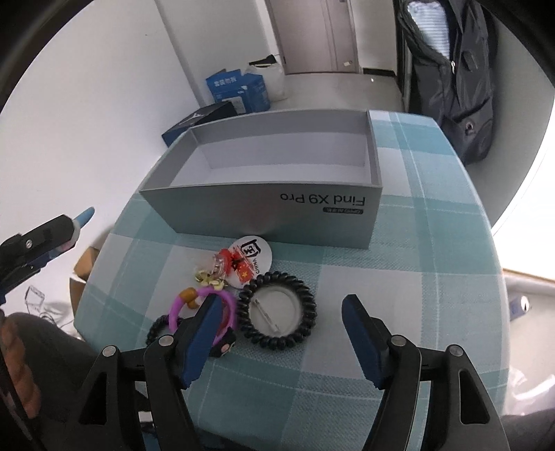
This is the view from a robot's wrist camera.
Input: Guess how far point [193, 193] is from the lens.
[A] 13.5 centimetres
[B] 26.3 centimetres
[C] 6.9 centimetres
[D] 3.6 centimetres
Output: A
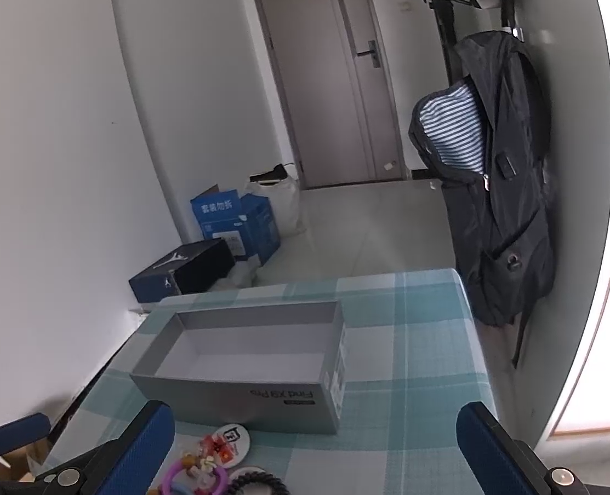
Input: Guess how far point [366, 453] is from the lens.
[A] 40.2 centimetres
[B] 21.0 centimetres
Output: B
